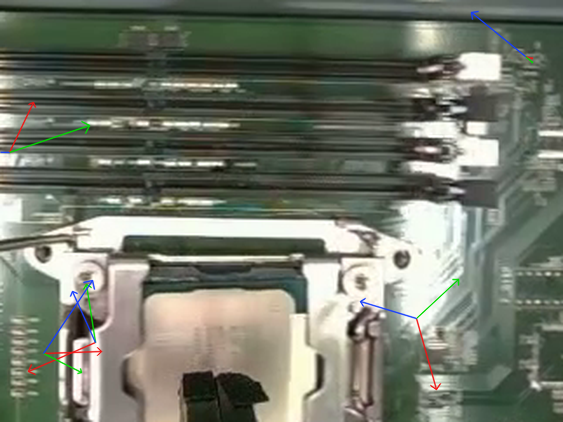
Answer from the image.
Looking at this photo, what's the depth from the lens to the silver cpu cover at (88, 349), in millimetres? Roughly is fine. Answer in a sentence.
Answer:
The camera is separated from the silver cpu cover at (88, 349) by 175 millimetres.
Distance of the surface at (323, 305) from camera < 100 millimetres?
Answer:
No
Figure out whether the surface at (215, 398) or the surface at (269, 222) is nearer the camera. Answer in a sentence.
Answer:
Between the surface at (269, 222) and the surface at (215, 398), the lens is nearest to the surface at (215, 398).
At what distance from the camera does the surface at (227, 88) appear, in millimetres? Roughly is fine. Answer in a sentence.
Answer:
The surface at (227, 88) has a depth from the camera of 177 millimetres.
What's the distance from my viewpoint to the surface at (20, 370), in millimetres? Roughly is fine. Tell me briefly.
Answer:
The depth of the surface at (20, 370) is 179 millimetres.
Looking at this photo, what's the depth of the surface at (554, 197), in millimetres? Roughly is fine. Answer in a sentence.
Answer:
From the lens, the surface at (554, 197) is about 198 millimetres away.
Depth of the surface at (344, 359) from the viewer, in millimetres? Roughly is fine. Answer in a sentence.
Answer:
The surface at (344, 359) lies at roughly 187 millimetres from the camera.
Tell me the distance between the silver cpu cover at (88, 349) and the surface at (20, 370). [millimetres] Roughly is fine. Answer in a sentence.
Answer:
The vector from the silver cpu cover at (88, 349) to the surface at (20, 370) has a length of 21 millimetres.
